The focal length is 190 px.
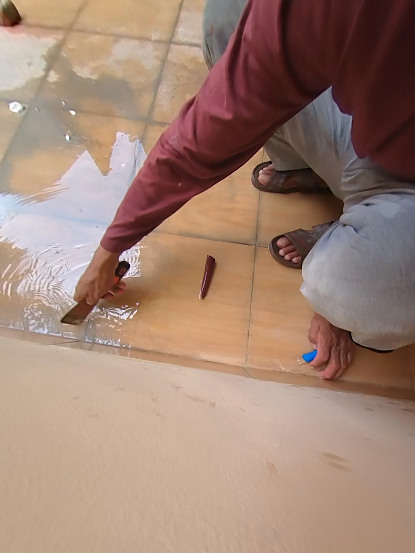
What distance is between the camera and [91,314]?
47.0 centimetres

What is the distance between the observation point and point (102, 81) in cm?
64.5

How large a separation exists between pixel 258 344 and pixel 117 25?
1160 millimetres

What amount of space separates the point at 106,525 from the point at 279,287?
0.501 meters

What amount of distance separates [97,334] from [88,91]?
2.695ft

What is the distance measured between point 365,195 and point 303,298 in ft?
0.875

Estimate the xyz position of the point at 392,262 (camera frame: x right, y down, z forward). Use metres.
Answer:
(0.136, -0.011, 0.140)

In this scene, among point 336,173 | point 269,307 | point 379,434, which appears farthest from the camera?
point 269,307

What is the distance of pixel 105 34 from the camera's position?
70.2 cm

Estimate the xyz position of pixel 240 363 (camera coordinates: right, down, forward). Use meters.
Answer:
(0.078, 0.203, 0.446)

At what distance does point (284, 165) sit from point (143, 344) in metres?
0.587

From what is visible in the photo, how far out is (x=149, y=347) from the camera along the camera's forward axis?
17.92 inches

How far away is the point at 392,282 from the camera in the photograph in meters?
0.141

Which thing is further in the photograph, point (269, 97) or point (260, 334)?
point (260, 334)

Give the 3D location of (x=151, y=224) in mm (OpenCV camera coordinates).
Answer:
(-101, -93, 341)

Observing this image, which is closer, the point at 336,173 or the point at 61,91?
the point at 336,173

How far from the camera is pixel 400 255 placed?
0.453 ft

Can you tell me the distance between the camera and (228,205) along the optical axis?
550mm

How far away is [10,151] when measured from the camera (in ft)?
1.969

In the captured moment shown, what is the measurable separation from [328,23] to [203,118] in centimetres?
12.6

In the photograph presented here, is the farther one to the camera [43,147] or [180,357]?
[43,147]

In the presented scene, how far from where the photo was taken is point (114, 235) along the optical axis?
1.098ft

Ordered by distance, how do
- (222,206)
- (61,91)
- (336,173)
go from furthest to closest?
(61,91) → (222,206) → (336,173)
